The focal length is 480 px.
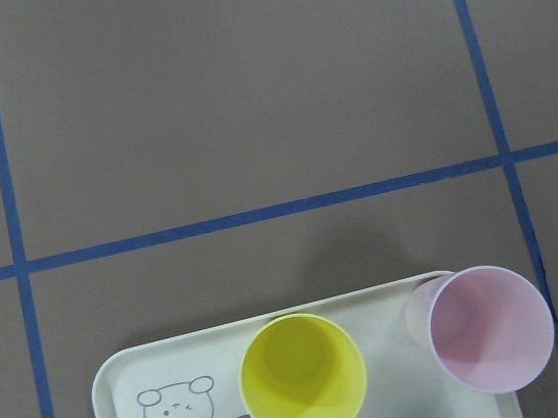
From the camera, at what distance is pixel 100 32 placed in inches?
15.55

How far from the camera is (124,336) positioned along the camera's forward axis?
36.6 cm

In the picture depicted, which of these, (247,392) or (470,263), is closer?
(247,392)

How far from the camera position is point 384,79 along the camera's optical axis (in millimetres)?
397

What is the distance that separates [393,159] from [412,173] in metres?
0.02

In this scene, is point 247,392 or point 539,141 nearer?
point 247,392

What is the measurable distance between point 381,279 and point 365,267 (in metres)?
0.02

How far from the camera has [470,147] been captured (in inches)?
15.44

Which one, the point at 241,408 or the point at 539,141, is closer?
the point at 241,408

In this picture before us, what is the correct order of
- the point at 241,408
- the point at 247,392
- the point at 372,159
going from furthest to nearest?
the point at 372,159 > the point at 241,408 > the point at 247,392

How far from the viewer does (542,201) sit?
1.275 feet

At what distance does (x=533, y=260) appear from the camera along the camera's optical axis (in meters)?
0.38

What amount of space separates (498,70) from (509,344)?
0.22 m

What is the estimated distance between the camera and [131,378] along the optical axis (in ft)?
1.18

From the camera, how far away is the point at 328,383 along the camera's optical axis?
1.119 feet

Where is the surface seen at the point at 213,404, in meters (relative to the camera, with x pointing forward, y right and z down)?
(0.361, -0.050, 0.150)

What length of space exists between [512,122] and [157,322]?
0.33 metres

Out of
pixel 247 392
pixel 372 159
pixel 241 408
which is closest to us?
pixel 247 392

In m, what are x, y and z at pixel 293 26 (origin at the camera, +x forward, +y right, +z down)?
(0.401, 0.012, -0.153)

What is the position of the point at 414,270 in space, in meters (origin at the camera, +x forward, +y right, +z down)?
(0.379, 0.106, 0.049)

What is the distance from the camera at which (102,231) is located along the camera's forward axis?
37.5 centimetres

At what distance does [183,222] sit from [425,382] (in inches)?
8.88

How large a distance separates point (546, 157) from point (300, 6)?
237 millimetres
